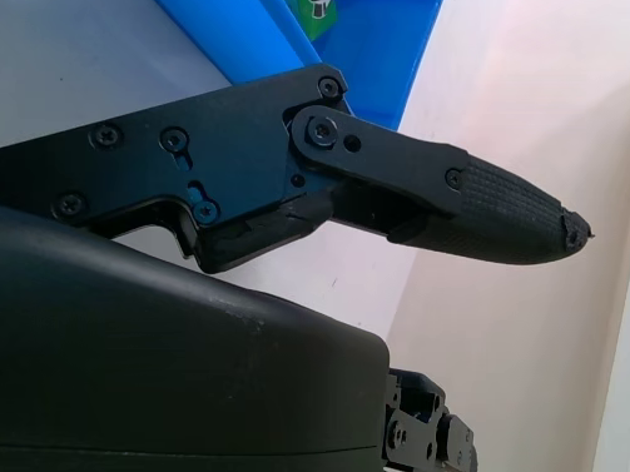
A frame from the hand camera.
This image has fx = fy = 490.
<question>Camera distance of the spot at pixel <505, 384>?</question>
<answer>622 millimeters</answer>
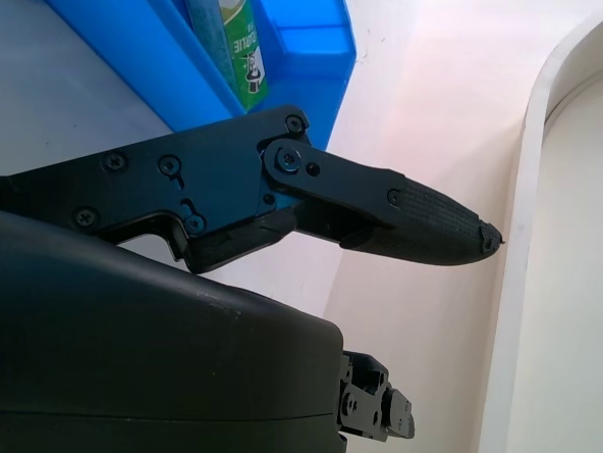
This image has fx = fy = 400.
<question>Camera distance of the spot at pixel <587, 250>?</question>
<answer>632 millimeters</answer>
